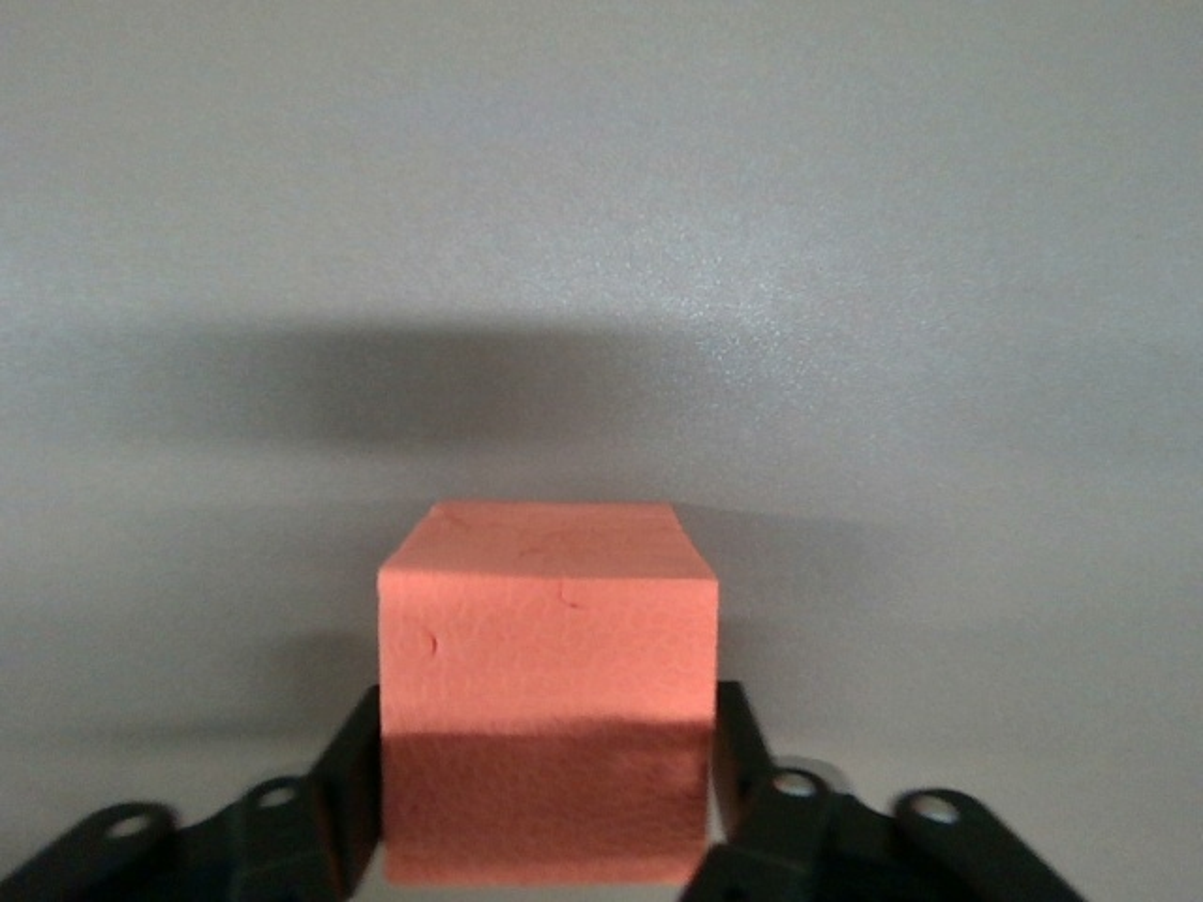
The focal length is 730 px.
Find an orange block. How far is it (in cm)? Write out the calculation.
Position in the image: (549, 630)
Edges: (382, 693), (713, 693)
Span in the image = 713 - 382 = 331 px
Real span ≈ 5.8 cm
Depth = focal length * real span / span in the image = 730 * 5.8 / 331 = 12.8 cm
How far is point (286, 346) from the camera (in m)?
0.18
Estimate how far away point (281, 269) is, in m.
0.18
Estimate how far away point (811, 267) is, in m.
0.18
